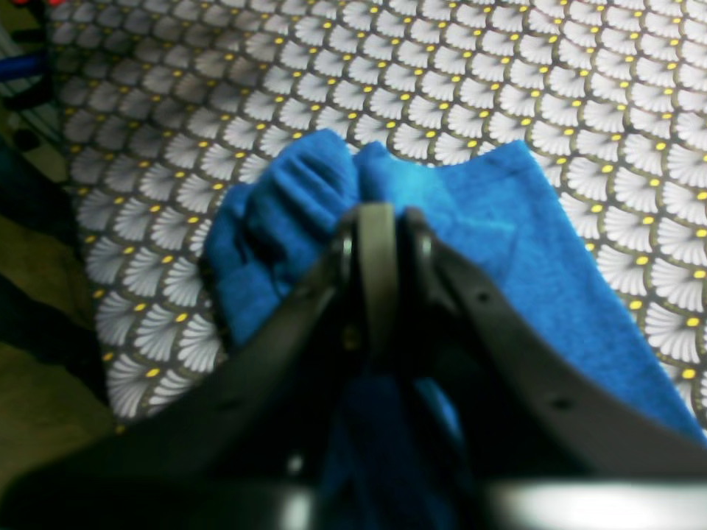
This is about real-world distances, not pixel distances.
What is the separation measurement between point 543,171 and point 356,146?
11.6cm

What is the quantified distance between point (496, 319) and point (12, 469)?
1.374m

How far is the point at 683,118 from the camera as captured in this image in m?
0.234

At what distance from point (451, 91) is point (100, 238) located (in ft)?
0.781

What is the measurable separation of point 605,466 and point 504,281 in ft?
0.560

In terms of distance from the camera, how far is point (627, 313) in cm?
18.8

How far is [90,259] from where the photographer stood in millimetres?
249

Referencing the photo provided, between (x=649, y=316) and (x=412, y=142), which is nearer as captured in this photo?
(x=649, y=316)

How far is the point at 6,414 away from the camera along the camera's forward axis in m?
1.107

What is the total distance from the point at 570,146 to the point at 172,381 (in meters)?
0.261

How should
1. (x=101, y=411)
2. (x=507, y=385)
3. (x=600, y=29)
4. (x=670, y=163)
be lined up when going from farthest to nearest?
(x=101, y=411), (x=600, y=29), (x=670, y=163), (x=507, y=385)

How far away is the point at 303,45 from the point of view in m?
0.305

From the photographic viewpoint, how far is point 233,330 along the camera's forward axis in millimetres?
211

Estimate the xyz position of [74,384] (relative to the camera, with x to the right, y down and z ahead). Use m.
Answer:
(-0.717, 0.310, 1.122)

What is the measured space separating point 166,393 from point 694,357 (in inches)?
10.21

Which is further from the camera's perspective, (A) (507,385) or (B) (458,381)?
(B) (458,381)

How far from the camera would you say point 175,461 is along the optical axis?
50 mm

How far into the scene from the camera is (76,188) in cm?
27.3

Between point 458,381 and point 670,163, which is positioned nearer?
point 458,381

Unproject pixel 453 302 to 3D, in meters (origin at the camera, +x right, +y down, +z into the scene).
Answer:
(0.021, 0.008, 0.081)

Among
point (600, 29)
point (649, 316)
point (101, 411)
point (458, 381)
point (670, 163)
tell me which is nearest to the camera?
point (458, 381)

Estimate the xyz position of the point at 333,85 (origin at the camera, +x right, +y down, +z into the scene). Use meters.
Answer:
(-0.013, -0.126, 0.285)

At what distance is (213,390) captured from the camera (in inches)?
2.49
